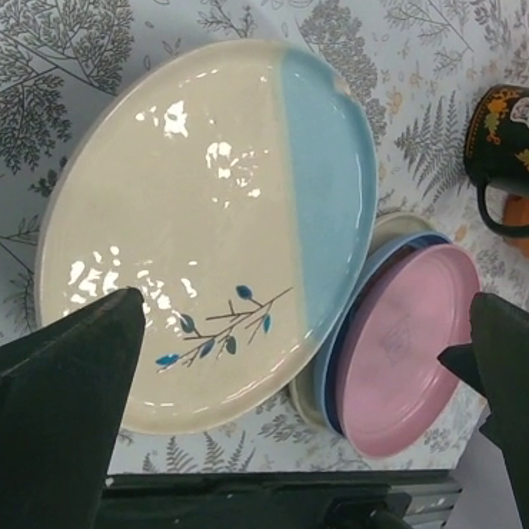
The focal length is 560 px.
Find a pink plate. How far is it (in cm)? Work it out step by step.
Pixel: (396, 386)
Edge pixels: (372, 456), (435, 246)
Span in the image = sqrt((435 - 372)^2 + (456 - 246)^2) = 219 px
True span: about 19.1 cm
Depth = focal length * true span / span in the image = 560 * 19.1 / 219 = 48.8 cm
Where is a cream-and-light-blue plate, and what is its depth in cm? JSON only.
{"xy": [218, 192], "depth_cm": 26.6}
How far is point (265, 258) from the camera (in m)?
0.31
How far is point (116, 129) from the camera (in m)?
0.22
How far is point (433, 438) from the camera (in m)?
0.74
